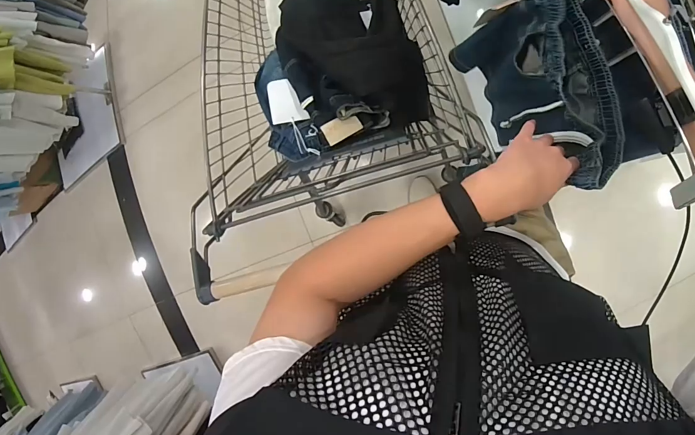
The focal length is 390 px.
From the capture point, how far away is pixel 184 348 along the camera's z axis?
1676 mm

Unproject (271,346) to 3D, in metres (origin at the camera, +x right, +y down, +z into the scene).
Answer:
(-0.070, 0.110, 0.322)

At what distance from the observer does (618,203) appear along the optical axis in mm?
1167

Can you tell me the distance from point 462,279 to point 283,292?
0.18 m

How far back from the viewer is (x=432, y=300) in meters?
0.34

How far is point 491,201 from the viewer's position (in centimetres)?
37.5

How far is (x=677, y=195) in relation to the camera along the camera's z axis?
0.801ft

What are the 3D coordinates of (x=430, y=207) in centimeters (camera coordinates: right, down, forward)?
(8.6, -1.1, 39.4)

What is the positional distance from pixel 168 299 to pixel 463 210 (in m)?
1.67

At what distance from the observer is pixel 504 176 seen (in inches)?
14.83

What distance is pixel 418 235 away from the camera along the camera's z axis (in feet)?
1.24

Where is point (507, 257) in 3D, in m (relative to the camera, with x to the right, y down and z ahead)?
(0.179, 0.046, 0.407)

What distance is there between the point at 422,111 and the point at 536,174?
1.529 ft

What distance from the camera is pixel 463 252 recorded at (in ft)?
1.37

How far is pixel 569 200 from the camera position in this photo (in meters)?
1.24
